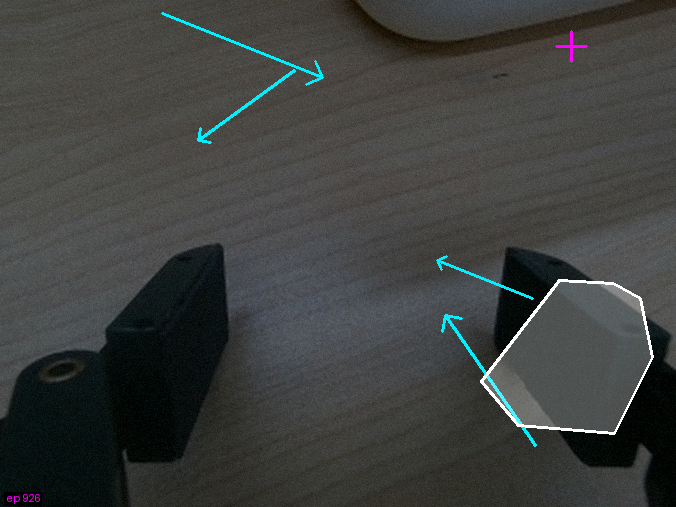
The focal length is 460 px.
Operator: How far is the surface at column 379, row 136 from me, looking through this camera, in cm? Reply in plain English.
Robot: From where the picture was taken, the surface at column 379, row 136 is about 13.8 centimetres away.
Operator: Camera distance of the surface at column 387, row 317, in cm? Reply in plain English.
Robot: From the viewpoint of this photo, the surface at column 387, row 317 is 11.0 centimetres away.
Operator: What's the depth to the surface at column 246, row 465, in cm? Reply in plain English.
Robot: The estimated depth of the surface at column 246, row 465 from the camera is 9.2 centimetres.
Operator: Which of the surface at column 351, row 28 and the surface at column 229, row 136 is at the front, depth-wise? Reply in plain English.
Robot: Looking at the surface at column 351, row 28 and the surface at column 229, row 136, what sits nearer the lens is the surface at column 229, row 136.
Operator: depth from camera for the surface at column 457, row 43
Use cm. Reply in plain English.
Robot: The z-distance from the camera to the surface at column 457, row 43 is 16.2 centimetres.
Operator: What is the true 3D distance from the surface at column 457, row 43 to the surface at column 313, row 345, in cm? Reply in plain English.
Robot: The distance from the surface at column 457, row 43 to the surface at column 313, row 345 is 12.0 centimetres.
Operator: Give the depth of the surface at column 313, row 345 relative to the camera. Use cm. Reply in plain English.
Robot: The depth of the surface at column 313, row 345 is 10.6 centimetres.
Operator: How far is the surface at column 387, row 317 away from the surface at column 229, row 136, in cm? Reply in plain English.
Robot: Measured point to point, the surface at column 387, row 317 and the surface at column 229, row 136 are 7.2 centimetres apart.
